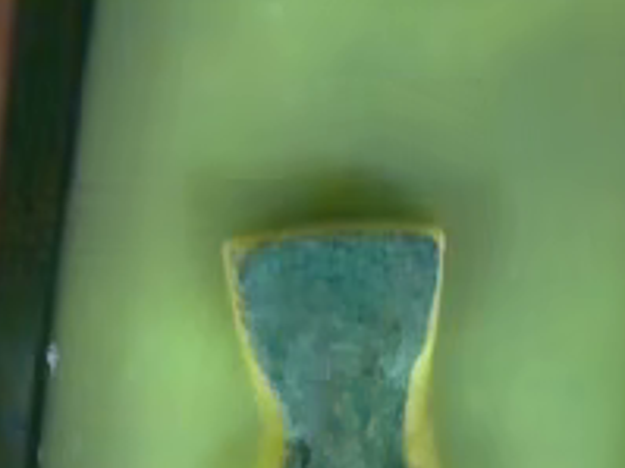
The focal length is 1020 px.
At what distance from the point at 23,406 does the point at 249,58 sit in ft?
0.349

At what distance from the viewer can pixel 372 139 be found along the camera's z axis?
0.279 meters

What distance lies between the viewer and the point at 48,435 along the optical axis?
0.282m

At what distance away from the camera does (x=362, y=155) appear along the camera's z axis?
0.279m

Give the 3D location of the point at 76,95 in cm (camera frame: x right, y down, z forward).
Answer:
(-5.9, -3.6, 27.9)

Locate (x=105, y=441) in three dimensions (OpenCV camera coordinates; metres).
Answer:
(-0.053, 0.055, 0.281)

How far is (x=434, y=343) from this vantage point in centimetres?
27.6

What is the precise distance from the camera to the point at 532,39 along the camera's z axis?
0.907 ft

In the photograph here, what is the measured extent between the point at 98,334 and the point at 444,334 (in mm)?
91

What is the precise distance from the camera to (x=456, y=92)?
27.7cm

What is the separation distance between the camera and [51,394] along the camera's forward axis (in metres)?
0.283

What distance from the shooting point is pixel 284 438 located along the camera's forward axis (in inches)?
10.40

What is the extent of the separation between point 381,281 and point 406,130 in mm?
47

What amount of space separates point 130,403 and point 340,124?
93mm

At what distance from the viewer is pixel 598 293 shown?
274 mm

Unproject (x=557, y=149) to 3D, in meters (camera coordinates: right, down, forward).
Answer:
(0.068, -0.023, 0.275)
